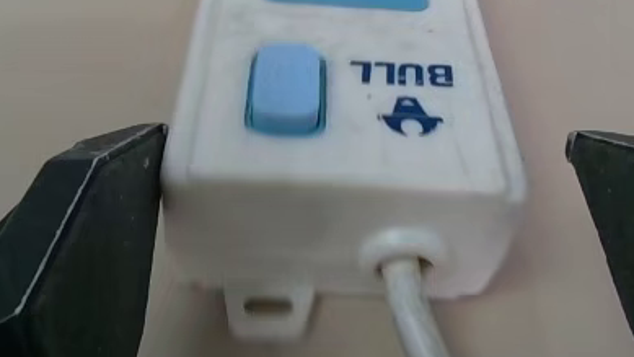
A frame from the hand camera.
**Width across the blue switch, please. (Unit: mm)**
12

